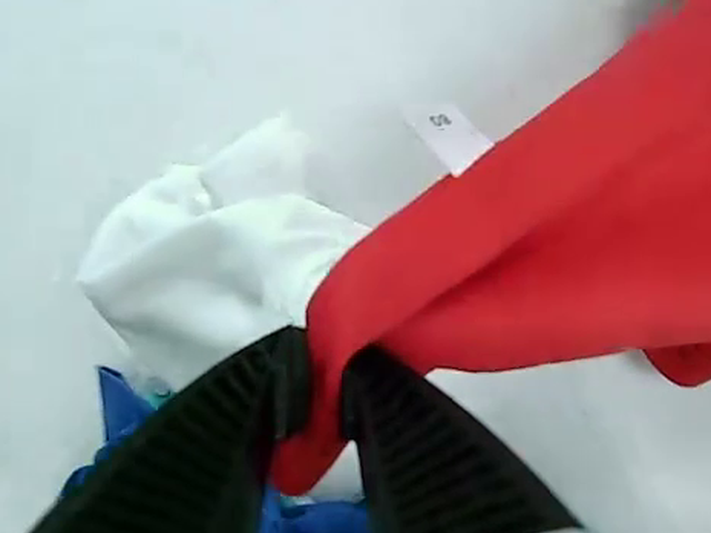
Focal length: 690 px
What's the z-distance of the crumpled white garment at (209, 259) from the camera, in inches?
12.3
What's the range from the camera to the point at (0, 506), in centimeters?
45.6
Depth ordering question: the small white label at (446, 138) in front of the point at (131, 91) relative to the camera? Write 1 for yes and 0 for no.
1
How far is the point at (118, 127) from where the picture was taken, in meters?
0.379
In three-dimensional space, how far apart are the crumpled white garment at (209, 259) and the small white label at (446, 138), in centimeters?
11.9
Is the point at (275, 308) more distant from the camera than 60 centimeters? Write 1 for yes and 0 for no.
0
